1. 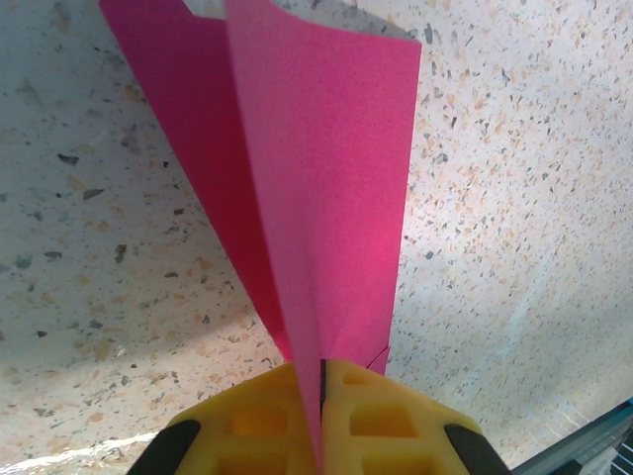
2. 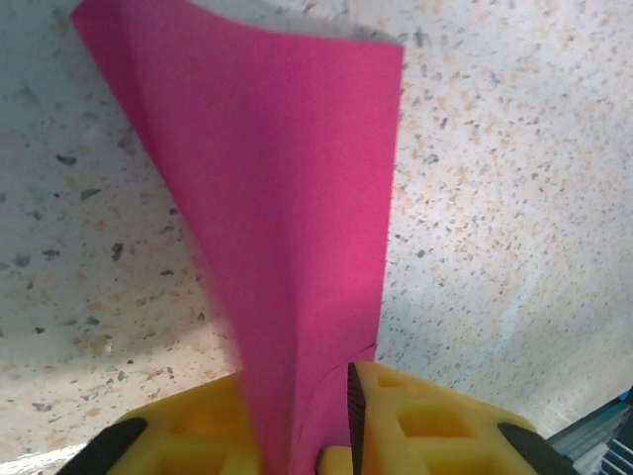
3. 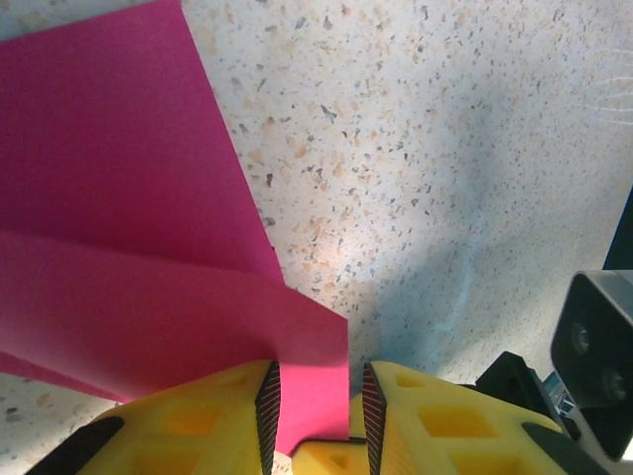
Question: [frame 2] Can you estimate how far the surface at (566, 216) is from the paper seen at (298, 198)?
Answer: 171 mm.

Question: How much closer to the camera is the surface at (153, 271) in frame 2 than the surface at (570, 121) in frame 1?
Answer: 70 mm.

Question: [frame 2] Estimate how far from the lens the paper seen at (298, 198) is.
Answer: 105 mm.

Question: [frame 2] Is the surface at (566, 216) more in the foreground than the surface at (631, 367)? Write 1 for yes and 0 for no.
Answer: 1

